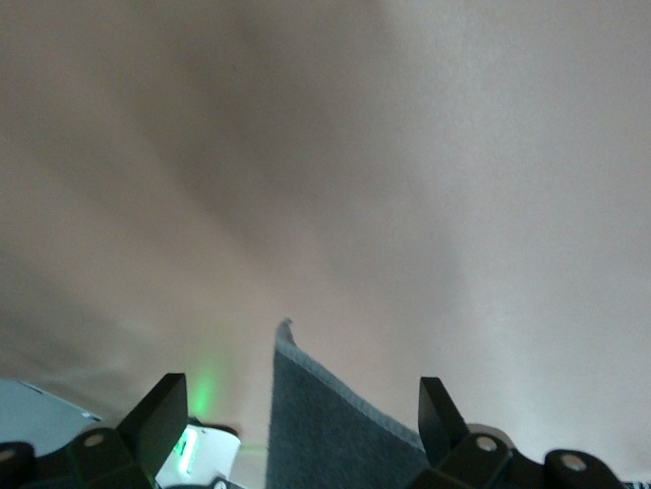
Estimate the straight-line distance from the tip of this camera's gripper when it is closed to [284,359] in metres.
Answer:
0.022

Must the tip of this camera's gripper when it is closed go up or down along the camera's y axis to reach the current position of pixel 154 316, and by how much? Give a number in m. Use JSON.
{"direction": "down", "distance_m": 0.026}

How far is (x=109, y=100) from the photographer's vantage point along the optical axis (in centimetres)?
30.8

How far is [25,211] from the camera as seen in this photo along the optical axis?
0.388 metres

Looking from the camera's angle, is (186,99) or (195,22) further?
(186,99)

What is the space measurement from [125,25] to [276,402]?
0.876 ft

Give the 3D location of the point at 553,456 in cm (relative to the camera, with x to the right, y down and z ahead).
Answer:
(5.7, 5.2, 9.8)

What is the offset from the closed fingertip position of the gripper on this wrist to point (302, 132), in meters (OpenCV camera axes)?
(-0.011, -0.158, 0.162)

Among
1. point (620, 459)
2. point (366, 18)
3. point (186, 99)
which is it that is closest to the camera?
point (366, 18)

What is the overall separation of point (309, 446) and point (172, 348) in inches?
17.38

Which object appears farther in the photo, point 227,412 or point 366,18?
point 227,412

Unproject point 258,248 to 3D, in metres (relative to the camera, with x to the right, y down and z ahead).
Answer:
(-0.075, -0.001, 0.423)

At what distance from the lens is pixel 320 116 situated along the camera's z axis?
12.42 inches

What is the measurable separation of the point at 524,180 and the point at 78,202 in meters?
0.421

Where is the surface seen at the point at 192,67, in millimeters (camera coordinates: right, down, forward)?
(-100, -133, 289)

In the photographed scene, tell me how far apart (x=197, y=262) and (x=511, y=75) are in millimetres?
350

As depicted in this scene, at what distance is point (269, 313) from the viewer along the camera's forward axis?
503mm

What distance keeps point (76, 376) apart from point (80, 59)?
54.6 centimetres

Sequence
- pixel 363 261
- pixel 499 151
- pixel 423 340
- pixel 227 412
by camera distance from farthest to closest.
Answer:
pixel 227 412, pixel 423 340, pixel 363 261, pixel 499 151

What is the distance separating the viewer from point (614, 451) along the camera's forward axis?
2.815 ft

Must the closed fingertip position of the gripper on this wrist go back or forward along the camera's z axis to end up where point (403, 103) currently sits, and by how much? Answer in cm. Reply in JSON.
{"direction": "forward", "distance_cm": 14.2}

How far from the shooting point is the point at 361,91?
30.0 centimetres

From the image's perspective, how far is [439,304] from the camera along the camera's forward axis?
0.483 metres

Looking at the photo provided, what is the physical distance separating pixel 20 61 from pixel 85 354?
0.439 metres

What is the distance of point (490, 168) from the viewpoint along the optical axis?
0.346m

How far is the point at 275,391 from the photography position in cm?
19.0
